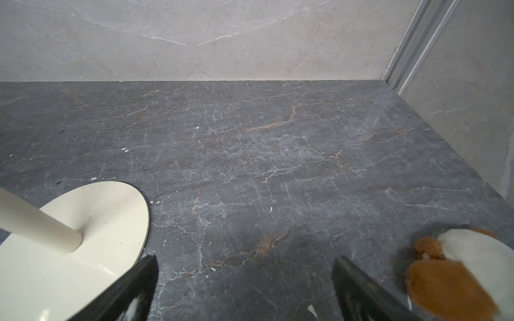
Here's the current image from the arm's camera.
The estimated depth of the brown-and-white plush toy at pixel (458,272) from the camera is 5.3 inches.
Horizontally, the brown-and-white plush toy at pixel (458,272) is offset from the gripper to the right.
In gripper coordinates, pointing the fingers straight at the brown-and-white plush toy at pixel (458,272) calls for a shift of 6.2 inches right and 1.6 inches down.
